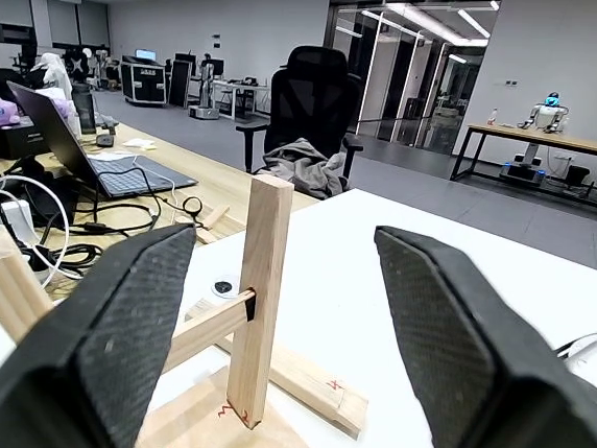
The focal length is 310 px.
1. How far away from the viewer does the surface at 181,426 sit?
I'd say 0.282 meters.
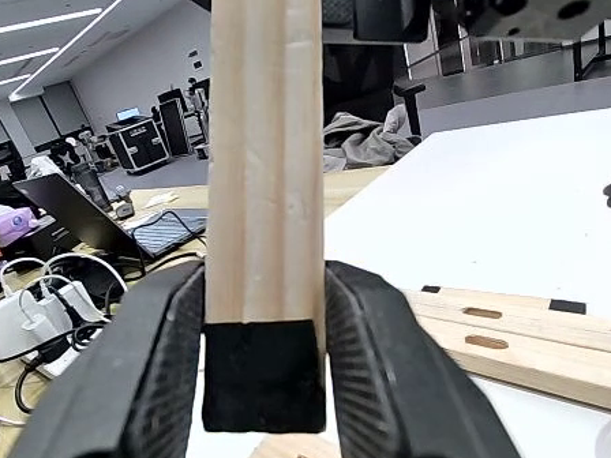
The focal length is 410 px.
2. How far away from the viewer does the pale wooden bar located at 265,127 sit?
I'd say 0.102 meters.
